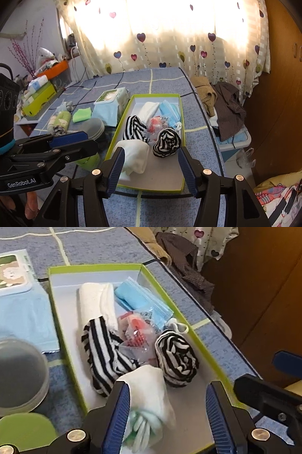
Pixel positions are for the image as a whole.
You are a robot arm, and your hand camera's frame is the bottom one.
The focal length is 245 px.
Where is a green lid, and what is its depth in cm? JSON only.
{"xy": [24, 431], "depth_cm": 13.4}
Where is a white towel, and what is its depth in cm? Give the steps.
Pixel: (96, 301)
Opposite edges: (79, 310), (114, 308)
Span in the image = √((114 - 79)² + (310 - 308)²) = 35 px
Actual span ≈ 4.4 cm
Depth = focal length × actual span / span in the image = 245 × 4.4 / 35 = 30.8 cm
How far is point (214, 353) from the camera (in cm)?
33.7
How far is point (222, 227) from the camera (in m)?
0.94
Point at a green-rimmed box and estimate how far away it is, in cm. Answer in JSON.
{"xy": [190, 417], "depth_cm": 24.9}
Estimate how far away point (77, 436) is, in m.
0.08
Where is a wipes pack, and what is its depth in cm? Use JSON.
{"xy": [3, 278], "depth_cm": 21.0}
